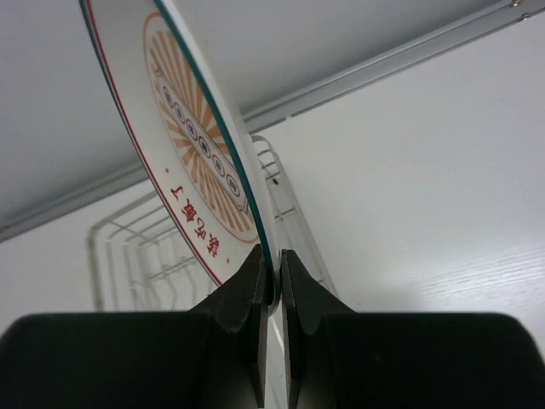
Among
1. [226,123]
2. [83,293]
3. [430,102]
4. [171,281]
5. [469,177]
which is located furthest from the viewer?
[83,293]

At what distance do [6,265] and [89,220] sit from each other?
0.237 metres

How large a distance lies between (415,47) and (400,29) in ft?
0.117

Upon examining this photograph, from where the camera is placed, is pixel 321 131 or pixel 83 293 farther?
pixel 83 293

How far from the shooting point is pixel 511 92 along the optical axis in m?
0.440

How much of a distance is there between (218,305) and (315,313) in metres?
0.024

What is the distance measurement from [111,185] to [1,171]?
0.177m

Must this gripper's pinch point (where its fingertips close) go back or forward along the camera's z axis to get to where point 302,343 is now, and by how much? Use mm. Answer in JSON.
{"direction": "back", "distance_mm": 83}

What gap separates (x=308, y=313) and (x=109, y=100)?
0.532 meters

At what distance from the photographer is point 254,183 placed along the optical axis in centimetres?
11.3

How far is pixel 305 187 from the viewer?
506 mm

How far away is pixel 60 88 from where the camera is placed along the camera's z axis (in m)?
0.460

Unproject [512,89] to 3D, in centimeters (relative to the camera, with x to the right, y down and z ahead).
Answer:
(31.1, -15.9, 44.2)

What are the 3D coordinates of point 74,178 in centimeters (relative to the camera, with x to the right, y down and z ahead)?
(-40.3, -5.9, 65.5)

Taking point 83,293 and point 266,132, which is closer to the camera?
point 266,132

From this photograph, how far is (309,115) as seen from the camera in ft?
1.768

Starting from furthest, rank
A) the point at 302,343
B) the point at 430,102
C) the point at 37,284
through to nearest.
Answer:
the point at 37,284
the point at 430,102
the point at 302,343

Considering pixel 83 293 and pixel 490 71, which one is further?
pixel 83 293

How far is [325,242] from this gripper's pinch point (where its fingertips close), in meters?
0.332

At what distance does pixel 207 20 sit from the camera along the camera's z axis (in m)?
0.424

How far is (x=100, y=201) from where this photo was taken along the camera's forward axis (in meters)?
0.652

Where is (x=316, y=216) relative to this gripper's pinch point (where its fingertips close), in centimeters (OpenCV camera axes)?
(5.7, -1.1, 33.9)

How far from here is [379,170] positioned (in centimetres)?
47.3

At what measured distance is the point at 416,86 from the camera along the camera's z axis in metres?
0.489

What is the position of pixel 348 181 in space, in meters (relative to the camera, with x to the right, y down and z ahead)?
(0.101, -0.040, 0.485)

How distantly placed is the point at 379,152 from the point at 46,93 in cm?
47.6

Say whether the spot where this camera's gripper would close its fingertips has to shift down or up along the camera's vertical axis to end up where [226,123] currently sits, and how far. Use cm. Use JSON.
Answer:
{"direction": "up", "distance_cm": 4.8}
